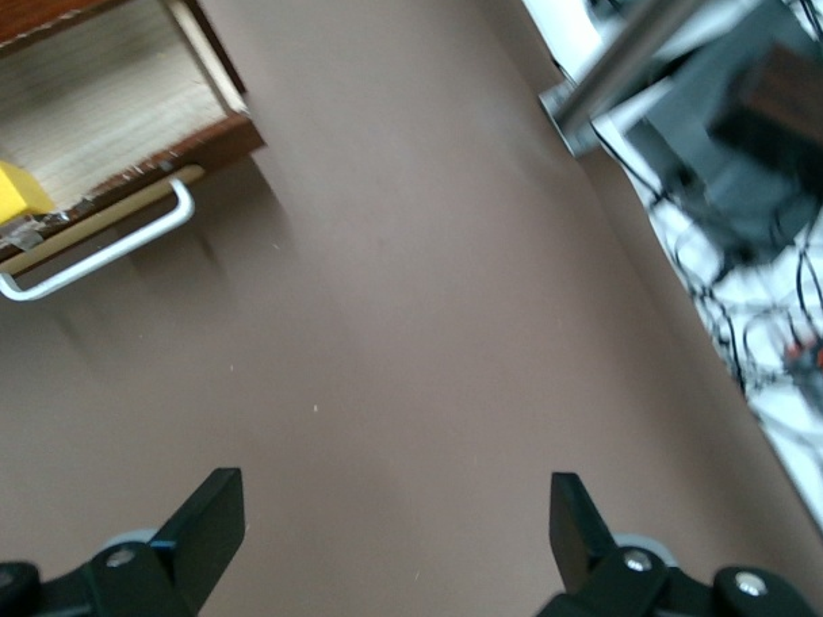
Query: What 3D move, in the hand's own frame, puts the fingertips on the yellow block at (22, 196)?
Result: It's 12.2 in to the left, 4.2 in up and 10.1 in forward.
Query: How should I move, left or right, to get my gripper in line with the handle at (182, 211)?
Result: It's left for the handle at (182, 211).
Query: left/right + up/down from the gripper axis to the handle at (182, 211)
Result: To line the gripper up with the handle at (182, 211) in its own frame, it should move 7.8 in to the left and 3.8 in up.
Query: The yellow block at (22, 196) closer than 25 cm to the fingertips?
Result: No.
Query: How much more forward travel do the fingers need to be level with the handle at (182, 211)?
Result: The handle at (182, 211): 11.3 in.
